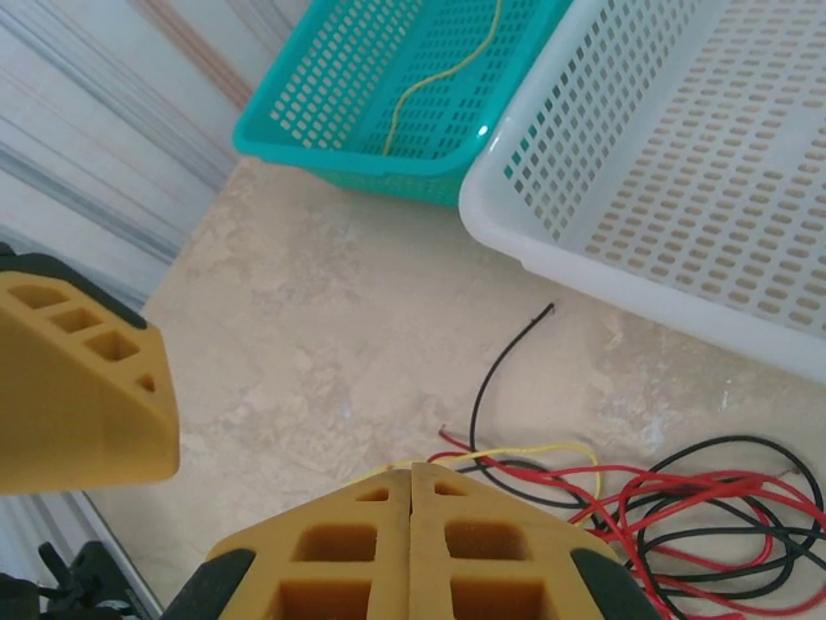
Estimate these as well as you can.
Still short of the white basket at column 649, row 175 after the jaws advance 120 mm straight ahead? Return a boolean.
true
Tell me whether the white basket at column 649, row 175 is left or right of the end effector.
right
